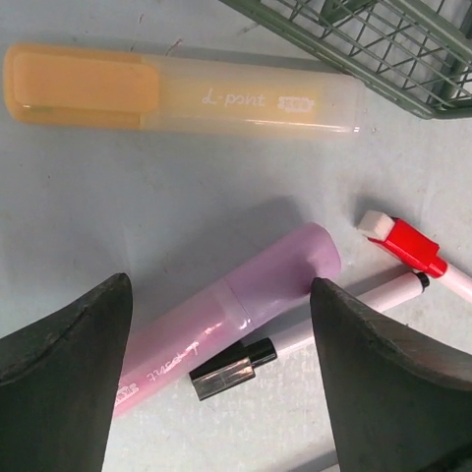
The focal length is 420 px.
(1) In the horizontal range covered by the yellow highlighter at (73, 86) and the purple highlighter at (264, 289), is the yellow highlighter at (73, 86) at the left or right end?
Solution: left
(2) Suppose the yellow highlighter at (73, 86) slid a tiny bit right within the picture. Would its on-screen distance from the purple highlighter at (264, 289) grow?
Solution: no
